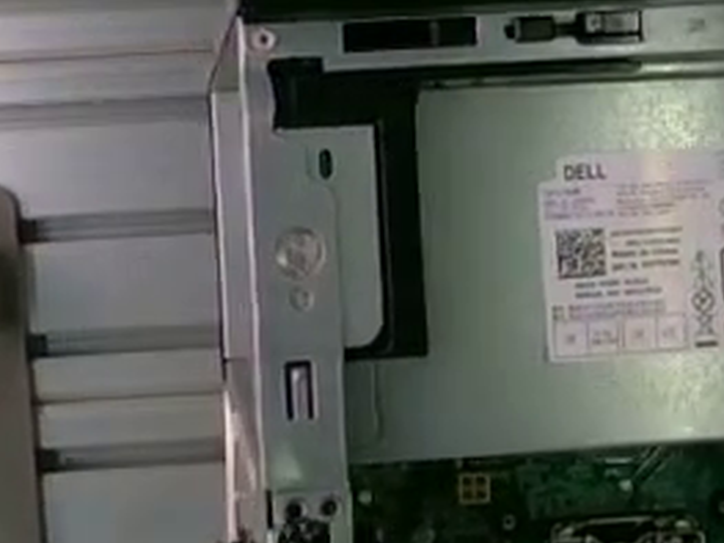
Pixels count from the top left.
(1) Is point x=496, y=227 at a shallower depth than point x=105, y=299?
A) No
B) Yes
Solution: B) Yes
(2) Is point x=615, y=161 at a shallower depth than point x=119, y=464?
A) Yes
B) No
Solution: A) Yes
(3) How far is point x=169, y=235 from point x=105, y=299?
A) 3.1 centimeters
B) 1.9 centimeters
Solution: A) 3.1 centimeters
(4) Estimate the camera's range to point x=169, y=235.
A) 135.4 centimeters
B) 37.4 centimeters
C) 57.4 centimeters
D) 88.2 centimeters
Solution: B) 37.4 centimeters
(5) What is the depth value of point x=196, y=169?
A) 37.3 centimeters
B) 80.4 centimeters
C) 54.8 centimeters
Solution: A) 37.3 centimeters
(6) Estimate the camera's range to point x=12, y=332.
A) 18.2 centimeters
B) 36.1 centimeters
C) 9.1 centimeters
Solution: B) 36.1 centimeters
